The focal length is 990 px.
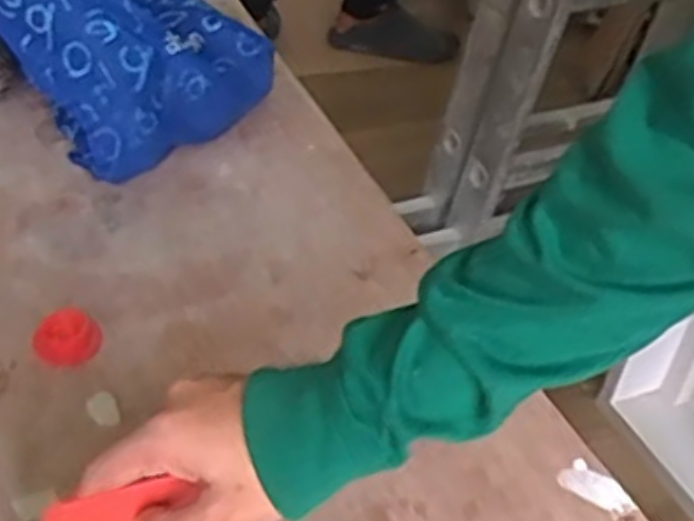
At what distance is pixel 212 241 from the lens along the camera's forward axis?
0.720 m

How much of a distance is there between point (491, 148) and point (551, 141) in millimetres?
174

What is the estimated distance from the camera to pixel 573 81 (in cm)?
190.3

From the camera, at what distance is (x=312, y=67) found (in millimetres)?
1923

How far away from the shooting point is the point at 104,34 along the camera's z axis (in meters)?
0.724

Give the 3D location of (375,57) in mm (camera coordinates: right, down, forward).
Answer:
(58, -412, 1985)

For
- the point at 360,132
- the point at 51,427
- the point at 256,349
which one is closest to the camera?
the point at 51,427

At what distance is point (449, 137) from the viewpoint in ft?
4.448

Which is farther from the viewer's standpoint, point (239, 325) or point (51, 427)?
point (239, 325)

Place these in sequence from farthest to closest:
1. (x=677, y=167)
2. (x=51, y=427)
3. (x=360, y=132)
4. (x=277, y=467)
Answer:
(x=360, y=132), (x=51, y=427), (x=277, y=467), (x=677, y=167)

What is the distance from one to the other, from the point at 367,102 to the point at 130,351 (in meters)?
1.293

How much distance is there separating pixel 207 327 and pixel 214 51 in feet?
0.861

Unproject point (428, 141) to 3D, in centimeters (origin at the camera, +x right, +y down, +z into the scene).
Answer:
(14.8, -21.9, 181.1)

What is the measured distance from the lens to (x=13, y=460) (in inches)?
22.44

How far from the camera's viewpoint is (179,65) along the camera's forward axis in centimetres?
75.5

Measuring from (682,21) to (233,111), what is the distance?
824mm

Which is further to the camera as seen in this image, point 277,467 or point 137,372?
point 137,372

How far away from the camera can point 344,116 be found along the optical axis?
5.956 ft

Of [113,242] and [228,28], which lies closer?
[113,242]

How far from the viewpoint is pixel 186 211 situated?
0.746m

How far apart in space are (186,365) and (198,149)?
8.95 inches

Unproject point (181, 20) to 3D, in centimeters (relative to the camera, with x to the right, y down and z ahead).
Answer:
(-14.0, -20.3, 82.1)

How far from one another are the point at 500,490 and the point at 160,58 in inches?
15.66
